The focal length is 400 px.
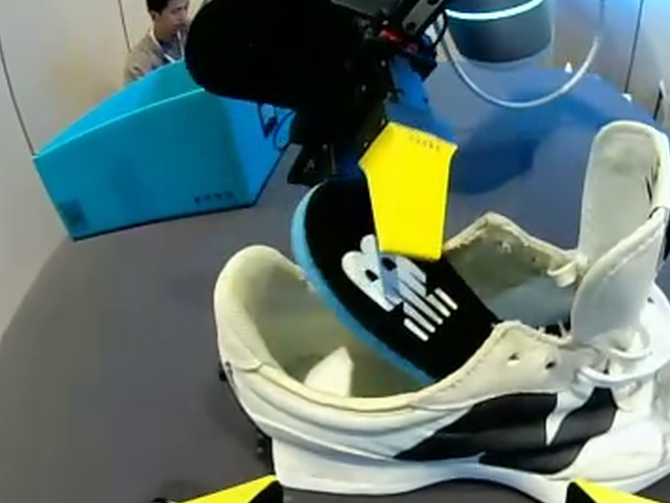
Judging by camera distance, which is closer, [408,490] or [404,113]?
[404,113]

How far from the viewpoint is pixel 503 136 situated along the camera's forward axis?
0.496 metres

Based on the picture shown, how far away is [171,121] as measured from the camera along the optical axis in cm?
36.6

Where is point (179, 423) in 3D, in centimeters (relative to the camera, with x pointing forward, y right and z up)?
(23.5, -11.0, -10.6)

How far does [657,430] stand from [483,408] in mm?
93

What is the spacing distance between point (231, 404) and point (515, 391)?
0.185m

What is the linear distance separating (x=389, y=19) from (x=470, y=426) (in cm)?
17.0

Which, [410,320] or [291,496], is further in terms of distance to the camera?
[291,496]

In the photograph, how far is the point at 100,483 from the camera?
0.207 m

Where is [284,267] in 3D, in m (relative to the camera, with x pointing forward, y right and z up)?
(0.169, -0.022, -0.006)

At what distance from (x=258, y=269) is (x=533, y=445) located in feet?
0.437

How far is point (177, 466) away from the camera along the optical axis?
21.1cm

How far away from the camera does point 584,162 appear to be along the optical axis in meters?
0.424

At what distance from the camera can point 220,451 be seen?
21.4 cm

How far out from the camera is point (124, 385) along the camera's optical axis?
0.884 feet

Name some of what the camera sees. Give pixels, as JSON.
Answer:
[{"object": "tongue", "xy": [627, 233]}]

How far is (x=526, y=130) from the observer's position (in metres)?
0.510

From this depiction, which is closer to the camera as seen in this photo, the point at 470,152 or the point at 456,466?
the point at 456,466
